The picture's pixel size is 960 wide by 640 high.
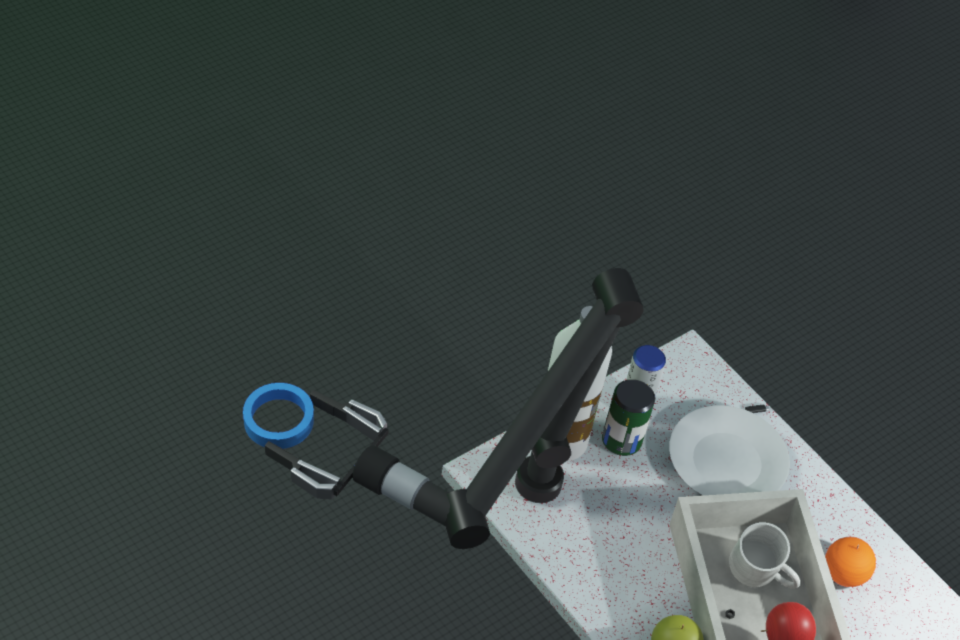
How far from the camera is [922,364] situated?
4.040m

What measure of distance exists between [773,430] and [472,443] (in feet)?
3.037

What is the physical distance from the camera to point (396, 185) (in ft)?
13.822

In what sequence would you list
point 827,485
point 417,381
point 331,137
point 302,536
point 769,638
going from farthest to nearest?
point 331,137 → point 417,381 → point 302,536 → point 827,485 → point 769,638

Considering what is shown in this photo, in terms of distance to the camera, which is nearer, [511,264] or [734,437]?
[734,437]

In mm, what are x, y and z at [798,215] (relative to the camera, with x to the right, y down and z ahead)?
(742, -244, 4296)

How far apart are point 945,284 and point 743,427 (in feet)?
4.561

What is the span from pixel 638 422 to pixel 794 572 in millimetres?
335

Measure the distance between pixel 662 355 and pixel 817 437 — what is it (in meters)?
1.069

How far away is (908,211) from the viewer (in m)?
4.345

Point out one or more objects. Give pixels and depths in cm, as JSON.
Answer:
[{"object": "can", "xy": [628, 417], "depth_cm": 286.3}]

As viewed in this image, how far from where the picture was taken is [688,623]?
8.774 ft

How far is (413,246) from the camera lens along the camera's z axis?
13.442ft

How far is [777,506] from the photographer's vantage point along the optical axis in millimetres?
2849

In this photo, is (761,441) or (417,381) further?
(417,381)

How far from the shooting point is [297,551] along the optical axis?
3.551 meters

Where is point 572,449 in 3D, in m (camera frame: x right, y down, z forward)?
(0.146, 0.204, 2.901)

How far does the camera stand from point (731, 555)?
2.805m
